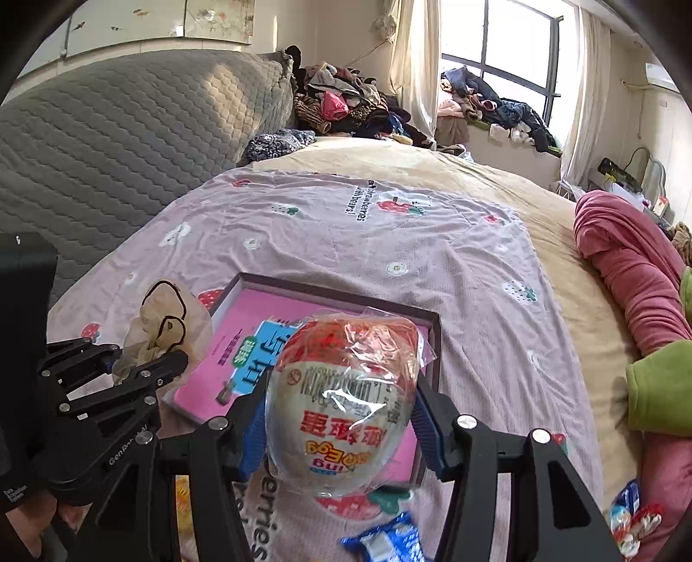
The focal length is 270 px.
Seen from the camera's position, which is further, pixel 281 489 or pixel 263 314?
pixel 263 314

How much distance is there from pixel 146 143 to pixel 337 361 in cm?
89.6

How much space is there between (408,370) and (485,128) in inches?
107.98

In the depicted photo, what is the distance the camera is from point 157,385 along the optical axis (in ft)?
0.430

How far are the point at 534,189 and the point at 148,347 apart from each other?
4.965ft

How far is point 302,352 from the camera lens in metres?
0.086

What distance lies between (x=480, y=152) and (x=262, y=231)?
8.108 feet

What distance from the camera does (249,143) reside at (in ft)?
3.267

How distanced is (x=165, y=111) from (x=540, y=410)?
117.2cm

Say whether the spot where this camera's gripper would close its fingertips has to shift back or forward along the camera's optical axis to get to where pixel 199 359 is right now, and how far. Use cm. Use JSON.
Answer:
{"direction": "forward", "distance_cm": 5.8}

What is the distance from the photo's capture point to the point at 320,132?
53.38 inches

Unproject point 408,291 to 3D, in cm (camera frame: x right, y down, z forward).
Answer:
(9.9, -1.7, 40.0)

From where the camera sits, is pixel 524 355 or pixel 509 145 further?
pixel 509 145

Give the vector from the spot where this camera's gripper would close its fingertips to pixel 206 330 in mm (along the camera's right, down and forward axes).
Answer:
(-113, -13, 67)

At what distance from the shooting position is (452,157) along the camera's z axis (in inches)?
44.59

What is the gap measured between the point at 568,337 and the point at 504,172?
117.5cm

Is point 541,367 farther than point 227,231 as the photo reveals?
No

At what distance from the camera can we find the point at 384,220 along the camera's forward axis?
1.830 feet

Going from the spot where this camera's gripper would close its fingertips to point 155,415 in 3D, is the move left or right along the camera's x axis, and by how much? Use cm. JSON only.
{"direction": "left", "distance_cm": 10.0}

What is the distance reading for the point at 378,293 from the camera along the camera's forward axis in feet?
1.308

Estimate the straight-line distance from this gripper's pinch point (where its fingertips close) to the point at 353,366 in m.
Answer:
0.053

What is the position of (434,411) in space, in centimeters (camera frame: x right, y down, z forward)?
(3.0, 3.6, 7.9)

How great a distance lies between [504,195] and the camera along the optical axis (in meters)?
0.840

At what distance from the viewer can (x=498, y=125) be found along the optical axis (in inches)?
69.91

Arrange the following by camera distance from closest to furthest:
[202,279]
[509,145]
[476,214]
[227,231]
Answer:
[202,279], [227,231], [476,214], [509,145]

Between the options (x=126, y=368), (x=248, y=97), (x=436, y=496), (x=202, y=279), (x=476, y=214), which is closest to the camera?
(x=126, y=368)

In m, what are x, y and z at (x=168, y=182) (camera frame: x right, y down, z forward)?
(-0.570, -0.389, 0.659)
